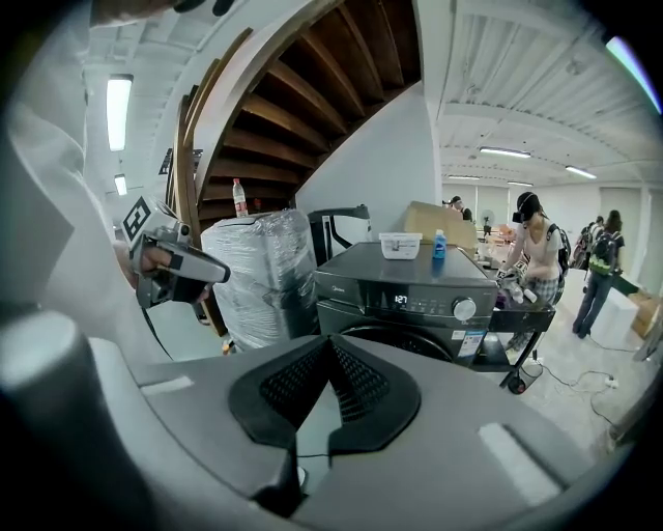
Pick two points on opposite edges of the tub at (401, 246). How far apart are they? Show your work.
Physical size: about 14.6 cm
Opposite edges: (381, 246), (419, 246)
Size in pixels = 419 - 381 = 38 px
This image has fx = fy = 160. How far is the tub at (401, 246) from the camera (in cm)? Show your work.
Distance from the camera = focal length * physical size / size in pixels = 160 * 14.6 / 38 = 61.5 cm
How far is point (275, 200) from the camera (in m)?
1.977
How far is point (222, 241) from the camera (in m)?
0.756
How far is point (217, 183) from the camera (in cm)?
111.8
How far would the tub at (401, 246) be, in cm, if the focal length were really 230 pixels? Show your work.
Distance from the camera = focal length * physical size / size in pixels = 230 * 14.6 / 38 = 88.4 cm
